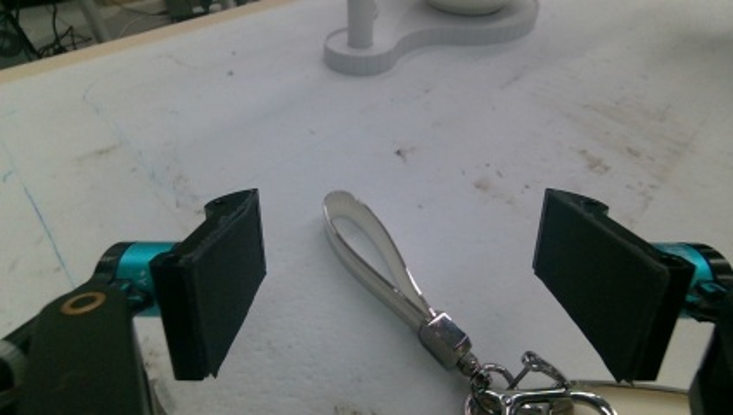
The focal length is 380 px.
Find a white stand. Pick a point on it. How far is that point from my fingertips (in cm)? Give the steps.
Where the fingertips would meet: at (398, 232), depth ≈ 11.4 cm
White stand: at (365, 47), depth ≈ 29.1 cm
Forward = object depth - fingertip depth = 29.1 - 11.4 = 17.7 cm
Right of the fingertips ≈ -1.0 cm
Down from the fingertips ≈ -13.2 cm
Distance = √(forward² + right² + down²) = √(17.7² + (-1.0)² + (-13.2)²) = 22.1 cm
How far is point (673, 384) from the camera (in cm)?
13.1
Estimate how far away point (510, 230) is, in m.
0.187
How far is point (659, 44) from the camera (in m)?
0.339
